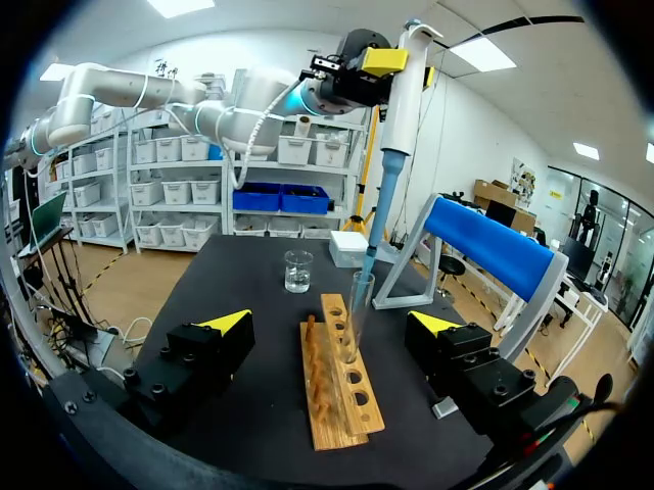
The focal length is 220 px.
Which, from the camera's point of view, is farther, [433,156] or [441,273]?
[433,156]

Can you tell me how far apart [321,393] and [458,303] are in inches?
78.81

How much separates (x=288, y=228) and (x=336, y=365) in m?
2.002

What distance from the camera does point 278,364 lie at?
29.7cm

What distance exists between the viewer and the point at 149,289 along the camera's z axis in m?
1.292

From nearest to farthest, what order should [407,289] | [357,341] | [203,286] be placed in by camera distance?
[357,341] → [203,286] → [407,289]

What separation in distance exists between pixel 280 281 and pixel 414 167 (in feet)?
8.236

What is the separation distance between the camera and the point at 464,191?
2.780m

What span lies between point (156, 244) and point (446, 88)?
4025 mm

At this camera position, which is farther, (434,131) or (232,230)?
(434,131)

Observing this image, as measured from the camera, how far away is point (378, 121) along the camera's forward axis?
211.4 cm

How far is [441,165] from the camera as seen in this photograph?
8.383 ft

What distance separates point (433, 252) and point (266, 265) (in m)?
0.432

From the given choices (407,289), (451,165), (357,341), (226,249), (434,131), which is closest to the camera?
(357,341)

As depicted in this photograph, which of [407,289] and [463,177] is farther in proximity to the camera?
[463,177]

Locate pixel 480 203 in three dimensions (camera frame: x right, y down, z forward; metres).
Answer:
(2.304, -0.548, 2.724)

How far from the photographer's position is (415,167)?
249.9 centimetres

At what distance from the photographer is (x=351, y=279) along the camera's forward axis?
0.573 m

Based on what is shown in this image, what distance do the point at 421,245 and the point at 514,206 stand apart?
2283mm

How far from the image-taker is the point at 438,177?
8.571 feet

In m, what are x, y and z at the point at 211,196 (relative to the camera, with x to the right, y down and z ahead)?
(-1.116, -0.395, 1.749)

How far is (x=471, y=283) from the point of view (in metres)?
2.141

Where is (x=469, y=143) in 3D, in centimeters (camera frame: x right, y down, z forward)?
(205.2, -142.5, 249.8)
